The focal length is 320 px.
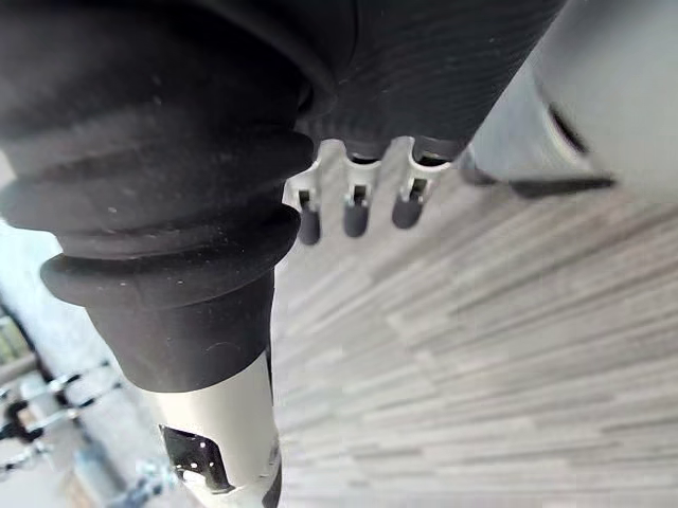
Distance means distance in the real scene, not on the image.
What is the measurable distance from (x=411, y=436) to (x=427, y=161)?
80.9 centimetres

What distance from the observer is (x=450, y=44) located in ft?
0.224

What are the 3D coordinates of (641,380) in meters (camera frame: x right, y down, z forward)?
(0.454, 0.166, 0.458)

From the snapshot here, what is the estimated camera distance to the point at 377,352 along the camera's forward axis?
743mm

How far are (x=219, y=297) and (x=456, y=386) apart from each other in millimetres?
694

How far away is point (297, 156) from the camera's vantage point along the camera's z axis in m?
0.064

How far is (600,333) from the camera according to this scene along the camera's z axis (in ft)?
1.536

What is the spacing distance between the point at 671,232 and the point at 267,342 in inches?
20.85

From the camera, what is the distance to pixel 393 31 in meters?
0.062

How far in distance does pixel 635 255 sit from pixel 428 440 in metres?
0.576

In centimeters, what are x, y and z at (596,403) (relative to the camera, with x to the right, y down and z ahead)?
(42.7, 22.0, 50.7)

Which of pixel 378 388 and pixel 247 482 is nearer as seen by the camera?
pixel 247 482

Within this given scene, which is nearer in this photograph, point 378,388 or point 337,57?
point 337,57

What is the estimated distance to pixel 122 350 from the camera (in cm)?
6.7

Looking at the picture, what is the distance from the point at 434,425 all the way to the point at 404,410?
2.93 inches

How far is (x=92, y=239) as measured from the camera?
5.3 centimetres

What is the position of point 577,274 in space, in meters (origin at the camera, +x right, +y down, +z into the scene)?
(0.356, 0.011, 0.457)

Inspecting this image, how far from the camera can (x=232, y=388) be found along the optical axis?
7.5cm

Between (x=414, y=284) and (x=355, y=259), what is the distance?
0.136 meters

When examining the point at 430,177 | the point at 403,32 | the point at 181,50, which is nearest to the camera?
the point at 181,50

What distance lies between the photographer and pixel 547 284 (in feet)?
1.592

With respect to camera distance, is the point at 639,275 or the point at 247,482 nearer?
the point at 247,482

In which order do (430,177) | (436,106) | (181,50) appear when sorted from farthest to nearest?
(430,177), (436,106), (181,50)
